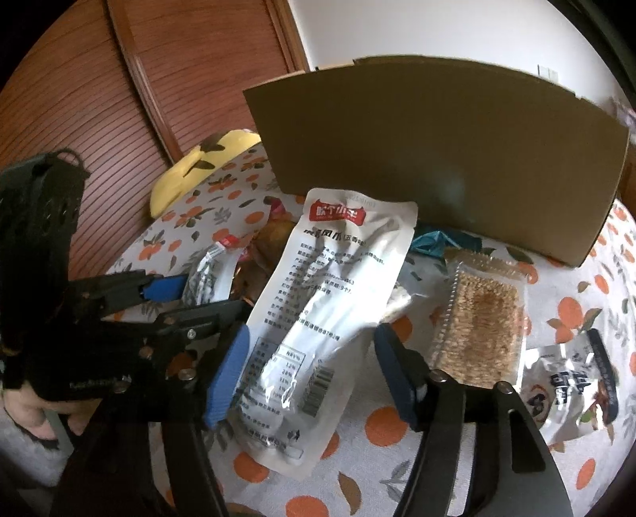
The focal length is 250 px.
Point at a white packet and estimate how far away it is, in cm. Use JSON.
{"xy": [312, 322], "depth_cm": 11.4}
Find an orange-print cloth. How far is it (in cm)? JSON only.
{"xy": [365, 448], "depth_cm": 8.9}
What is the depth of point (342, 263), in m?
0.128
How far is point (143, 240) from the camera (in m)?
0.292
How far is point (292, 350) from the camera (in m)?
0.109
